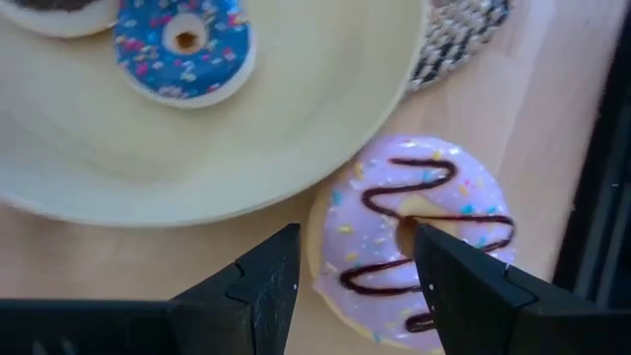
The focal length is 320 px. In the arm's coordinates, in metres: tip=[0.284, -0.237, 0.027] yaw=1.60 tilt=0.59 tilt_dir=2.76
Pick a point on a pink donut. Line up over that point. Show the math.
Pink donut: at (385, 264)
Where the gripper would land: (342, 236)
Error right in the picture: about 0.017 m
Error up in the picture: about -0.010 m
Picture right, in the arm's axes = (cos(yaw), sin(yaw)) = (cos(1.60), sin(1.60)) = (-0.029, 1.000)
Picture up, in the arm's axes = (-sin(yaw), cos(yaw)) = (-1.000, -0.029)
Move = error right * picture right + error up * picture up = 0.017 * (-0.029, 1.000) + (-0.010) * (-1.000, -0.029) = (0.010, 0.017) m
New position = tip + move = (0.284, -0.237) + (0.010, 0.017) = (0.294, -0.220) m
Distance to move = sqrt(0.010^2 + 0.017^2) = 0.01972 m
Lined up already (within 0.02 m)? 0.01972 < 0.02, so yes
